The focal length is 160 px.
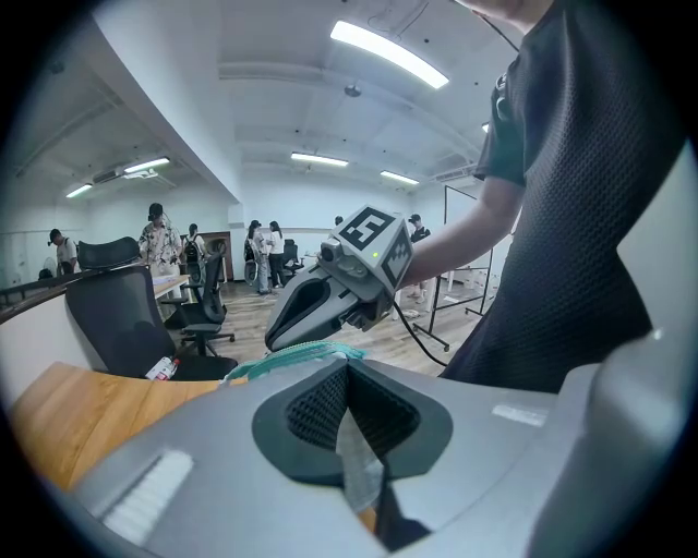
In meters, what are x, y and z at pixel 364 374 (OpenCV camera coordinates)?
(0.009, 0.055, 0.085)

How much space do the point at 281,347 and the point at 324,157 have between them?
3.578 metres

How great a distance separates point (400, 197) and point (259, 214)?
13.787 feet

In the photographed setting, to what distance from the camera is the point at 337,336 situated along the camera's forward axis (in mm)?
1837

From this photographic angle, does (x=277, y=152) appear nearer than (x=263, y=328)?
No

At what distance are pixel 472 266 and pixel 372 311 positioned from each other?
226.5cm

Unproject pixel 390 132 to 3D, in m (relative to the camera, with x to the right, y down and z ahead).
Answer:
(0.826, -2.818, 2.505)

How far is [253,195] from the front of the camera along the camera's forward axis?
343.0 cm

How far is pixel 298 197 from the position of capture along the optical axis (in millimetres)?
3843

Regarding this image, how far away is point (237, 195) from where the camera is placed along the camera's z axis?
9.798 ft

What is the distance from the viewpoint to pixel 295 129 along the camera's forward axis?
2.363 meters

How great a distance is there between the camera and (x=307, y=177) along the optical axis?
12.393 feet

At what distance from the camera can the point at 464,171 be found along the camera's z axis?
3.043 m

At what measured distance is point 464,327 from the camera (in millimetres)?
1925

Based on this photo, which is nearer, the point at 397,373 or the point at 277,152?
the point at 397,373

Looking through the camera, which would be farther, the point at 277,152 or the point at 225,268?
the point at 225,268

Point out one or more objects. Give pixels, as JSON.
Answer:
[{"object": "pouch", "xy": [357, 457]}]

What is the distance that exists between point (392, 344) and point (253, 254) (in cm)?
321.9
